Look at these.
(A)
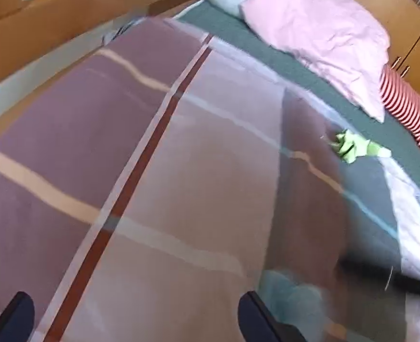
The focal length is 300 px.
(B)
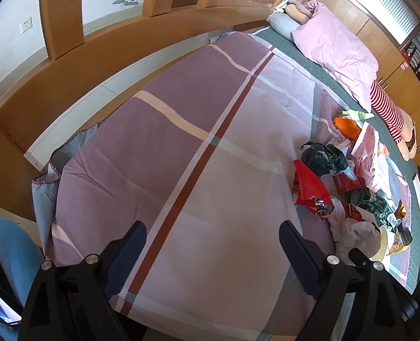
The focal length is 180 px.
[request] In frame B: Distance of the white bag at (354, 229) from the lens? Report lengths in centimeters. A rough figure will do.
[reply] 18 cm
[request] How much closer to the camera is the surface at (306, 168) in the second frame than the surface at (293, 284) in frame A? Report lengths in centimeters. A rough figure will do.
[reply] 7 cm
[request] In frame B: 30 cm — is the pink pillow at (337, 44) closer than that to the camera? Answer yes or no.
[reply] no
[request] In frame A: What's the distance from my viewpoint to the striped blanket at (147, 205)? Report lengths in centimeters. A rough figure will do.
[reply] 24 cm
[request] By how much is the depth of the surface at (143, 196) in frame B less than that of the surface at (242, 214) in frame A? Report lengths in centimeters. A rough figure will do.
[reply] 11 cm
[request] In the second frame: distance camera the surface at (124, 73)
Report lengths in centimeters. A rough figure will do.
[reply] 74 cm
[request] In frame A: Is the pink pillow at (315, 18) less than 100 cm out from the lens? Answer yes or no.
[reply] yes
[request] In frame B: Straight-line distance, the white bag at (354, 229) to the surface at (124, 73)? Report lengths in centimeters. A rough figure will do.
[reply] 103 cm
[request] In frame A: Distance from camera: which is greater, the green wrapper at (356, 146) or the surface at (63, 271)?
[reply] the green wrapper at (356, 146)
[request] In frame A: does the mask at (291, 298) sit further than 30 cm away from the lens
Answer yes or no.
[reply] no
